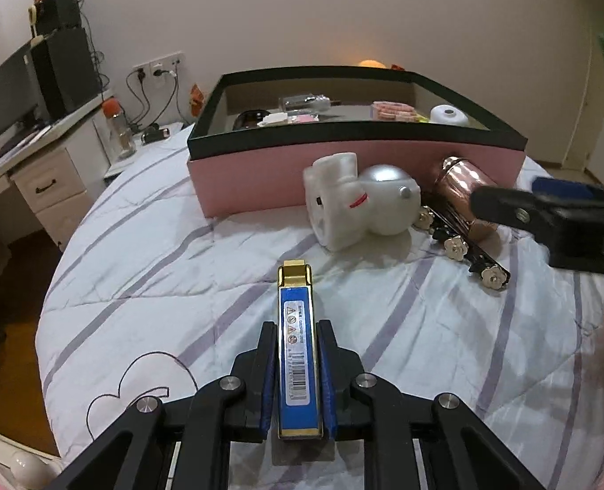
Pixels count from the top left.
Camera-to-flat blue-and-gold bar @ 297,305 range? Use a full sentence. As far as I can tell, the flat blue-and-gold bar @ 297,305 is 0.110 meters from the camera.
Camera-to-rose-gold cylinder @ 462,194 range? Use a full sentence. As far as I can tell, the rose-gold cylinder @ 462,194 is 0.150 meters from the camera.
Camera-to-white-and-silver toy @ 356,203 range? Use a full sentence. As far as I can tell, the white-and-silver toy @ 356,203 is 0.130 meters from the camera.
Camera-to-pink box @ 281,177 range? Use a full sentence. As far as I can tell, the pink box @ 281,177 is 0.166 meters from the camera.
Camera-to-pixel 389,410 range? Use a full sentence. As far as I can tell, pixel 389,410 is 0.060 meters from the camera.
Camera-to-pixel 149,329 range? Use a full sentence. As far as I can tell, pixel 149,329 is 0.116 meters from the camera.
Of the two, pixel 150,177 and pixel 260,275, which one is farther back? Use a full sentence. Of pixel 150,177 and pixel 260,275, the more distant from the viewpoint is pixel 150,177.
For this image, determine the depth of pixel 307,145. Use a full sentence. As far as I can tell, pixel 307,145 is 0.154 meters from the camera.
